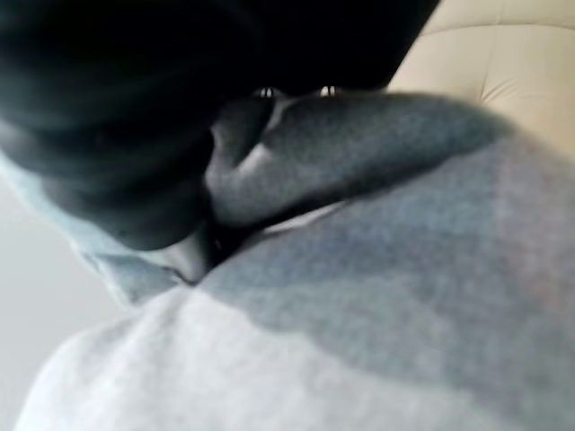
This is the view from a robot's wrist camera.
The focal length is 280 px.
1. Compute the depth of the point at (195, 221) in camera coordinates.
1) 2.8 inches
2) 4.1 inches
1)
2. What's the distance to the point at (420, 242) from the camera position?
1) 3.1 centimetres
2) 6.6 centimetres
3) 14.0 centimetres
2)
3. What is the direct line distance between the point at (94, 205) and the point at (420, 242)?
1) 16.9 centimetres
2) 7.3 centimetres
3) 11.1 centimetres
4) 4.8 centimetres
2)
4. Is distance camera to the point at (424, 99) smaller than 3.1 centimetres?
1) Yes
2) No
2)
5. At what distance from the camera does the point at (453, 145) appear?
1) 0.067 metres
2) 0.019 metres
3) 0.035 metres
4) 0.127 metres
1)
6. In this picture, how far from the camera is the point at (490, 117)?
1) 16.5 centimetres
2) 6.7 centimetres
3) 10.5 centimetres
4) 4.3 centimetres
2)
